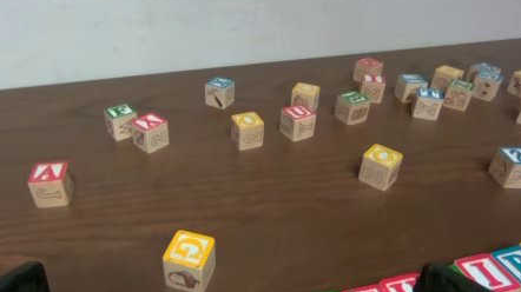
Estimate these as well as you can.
Q: Check this for me: is the green-faced cube at pixel column 120, row 114 narrower than 2 centimeters? Write 1 for yes and 0 for no.
A: 0
Q: Assuming the green-faced cube at pixel column 120, row 114 stays put, should the pale block at pixel column 50, row 181 be carried down or up in the picture to reach it?
A: up
Q: Tell me which way the pale block at pixel column 50, row 181 should move sideways to be centred in the frame.
A: right
